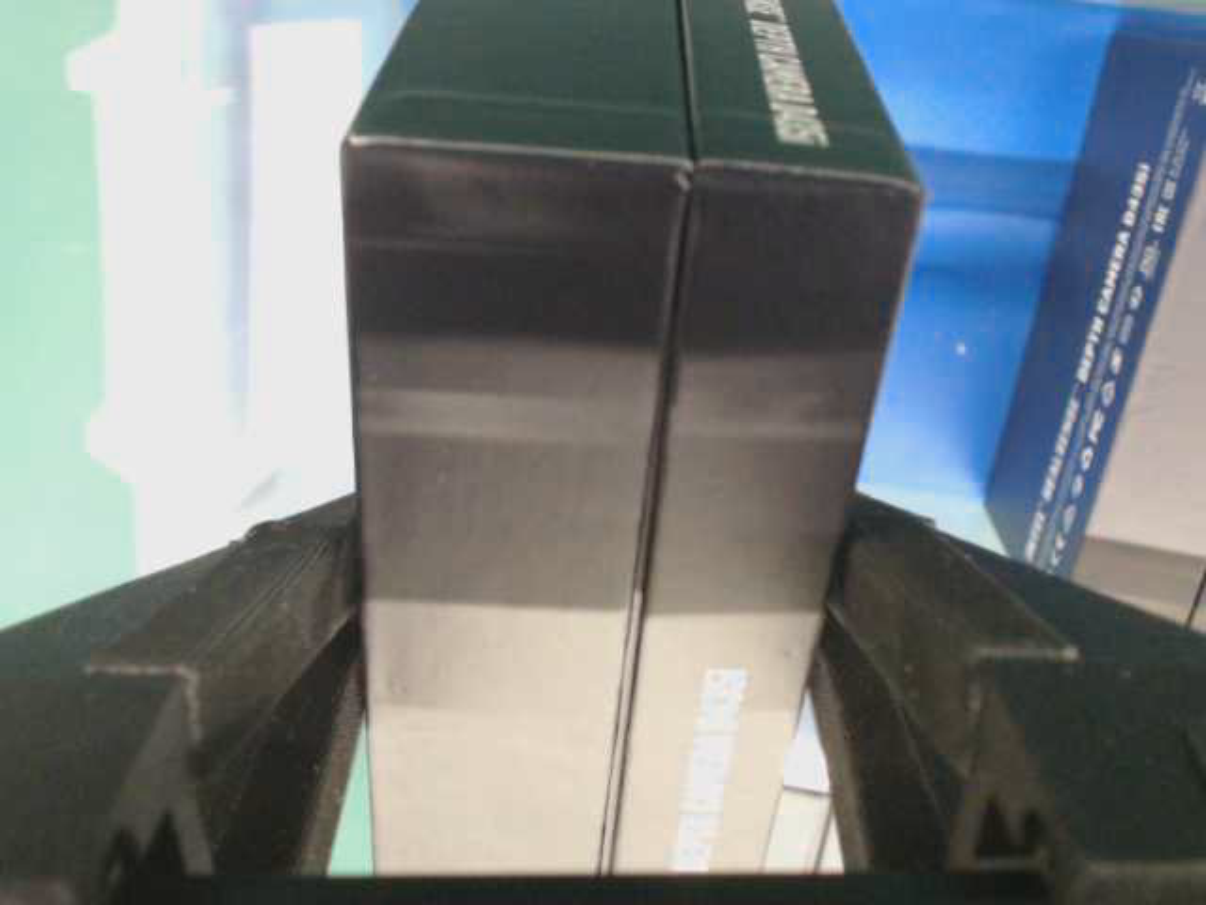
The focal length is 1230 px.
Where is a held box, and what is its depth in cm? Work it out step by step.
Position in the image: (624, 472)
Edges: (355, 437), (863, 437)
Size in the image = 863 - 355 = 508 px
Physical size: about 4.8 cm
Depth = focal length * physical size / size in the image = 1230 * 4.8 / 508 = 11.6 cm
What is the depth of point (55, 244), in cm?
41.9
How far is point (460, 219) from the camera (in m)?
0.101
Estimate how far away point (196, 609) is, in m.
0.106
